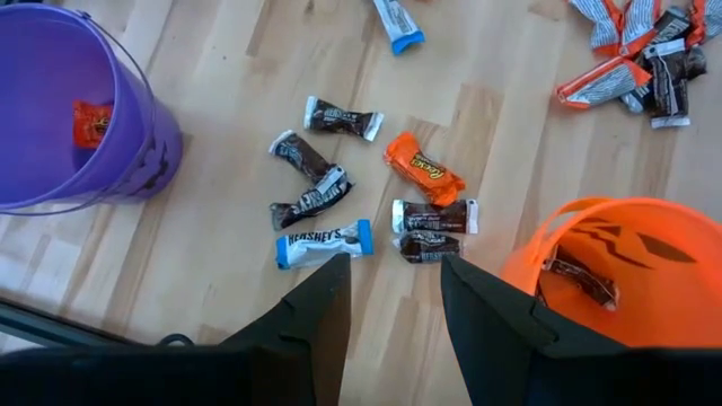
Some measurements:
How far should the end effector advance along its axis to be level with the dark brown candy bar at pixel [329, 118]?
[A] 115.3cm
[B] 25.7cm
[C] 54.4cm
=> [B]
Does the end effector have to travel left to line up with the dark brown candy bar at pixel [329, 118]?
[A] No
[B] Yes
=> [B]
